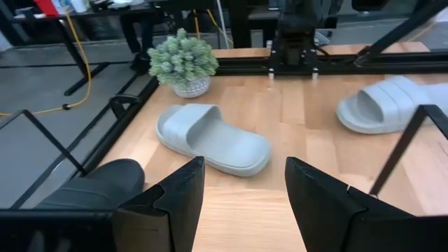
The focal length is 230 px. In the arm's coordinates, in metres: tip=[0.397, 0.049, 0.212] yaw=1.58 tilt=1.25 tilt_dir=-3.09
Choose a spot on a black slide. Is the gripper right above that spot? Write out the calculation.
Black slide: at (94, 183)
Going straight down, the gripper lands: below the picture
Error right in the picture ≈ -0.189 m
Error up in the picture ≈ 0.100 m
Picture right, in the arm's axes = (cos(yaw), sin(yaw)) = (cos(1.58), sin(1.58)) = (-0.009, 1.000)
Picture up, in the arm's axes = (-sin(yaw), cos(yaw)) = (-1.000, -0.009)
Move = error right · picture right + error up · picture up = -0.189 · (-0.009, 1.000) + 0.100 · (-1.000, -0.009) = (-0.098, -0.190) m
Target = tip + move = (0.397, 0.049) + (-0.098, -0.190) = (0.299, -0.141) m
Length of the move = √((-0.098)² + (-0.190)²) = 0.214 m
Lined up (within 0.02 m)? 0.214 ≥ 0.02, so no
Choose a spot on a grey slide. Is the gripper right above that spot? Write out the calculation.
Grey slide: at (213, 140)
Going straight down, the gripper lands: below the picture
Error right in the picture ≈ -0.058 m
Error up in the picture ≈ 0.233 m
Picture right, in the arm's axes = (cos(yaw), sin(yaw)) = (cos(1.58), sin(1.58)) = (-0.009, 1.000)
Picture up, in the arm's axes = (-sin(yaw), cos(yaw)) = (-1.000, -0.009)
Move = error right · picture right + error up · picture up = -0.058 · (-0.009, 1.000) + 0.233 · (-1.000, -0.009) = (-0.232, -0.060) m
Target = tip + move = (0.397, 0.049) + (-0.232, -0.060) = (0.165, -0.011) m
Length of the move = √((-0.232)² + (-0.060)²) = 0.240 m
Lined up (within 0.02 m)? 0.240 ≥ 0.02, so no
